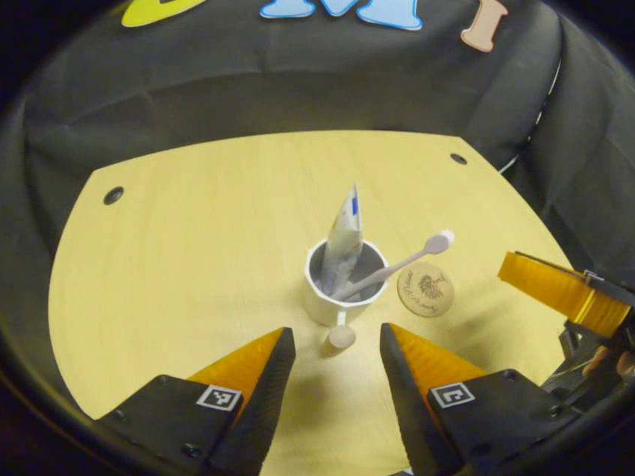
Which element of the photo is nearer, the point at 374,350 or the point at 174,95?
the point at 374,350

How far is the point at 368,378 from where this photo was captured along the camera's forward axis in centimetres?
23.5

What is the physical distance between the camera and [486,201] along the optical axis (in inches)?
19.06

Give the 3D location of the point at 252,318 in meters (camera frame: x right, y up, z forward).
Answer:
(-0.083, -0.115, 0.276)

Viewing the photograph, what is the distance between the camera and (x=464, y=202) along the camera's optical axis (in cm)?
46.6

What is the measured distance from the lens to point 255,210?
402mm

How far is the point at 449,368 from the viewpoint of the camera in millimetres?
83

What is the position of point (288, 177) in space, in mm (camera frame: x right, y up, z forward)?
(-61, 141, 469)

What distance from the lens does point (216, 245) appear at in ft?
1.14

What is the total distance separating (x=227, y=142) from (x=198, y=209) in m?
0.28

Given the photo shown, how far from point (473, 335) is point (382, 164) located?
45.6 cm

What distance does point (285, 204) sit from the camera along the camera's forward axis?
0.42m

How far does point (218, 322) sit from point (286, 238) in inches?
6.99

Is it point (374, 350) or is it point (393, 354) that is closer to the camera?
point (393, 354)

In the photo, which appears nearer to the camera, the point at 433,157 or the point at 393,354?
the point at 393,354

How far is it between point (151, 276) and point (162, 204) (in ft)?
0.59

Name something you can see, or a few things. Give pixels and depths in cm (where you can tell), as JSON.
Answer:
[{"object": "round engraved coaster", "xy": [425, 290], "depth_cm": 31.5}, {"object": "cup", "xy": [345, 286]}, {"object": "small cylinder", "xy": [341, 337]}, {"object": "toothpaste", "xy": [343, 238]}, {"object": "toothbrush", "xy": [403, 262]}, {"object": "wooden desktop", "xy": [194, 257], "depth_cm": 32.8}]

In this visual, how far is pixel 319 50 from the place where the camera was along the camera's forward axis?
0.40 meters
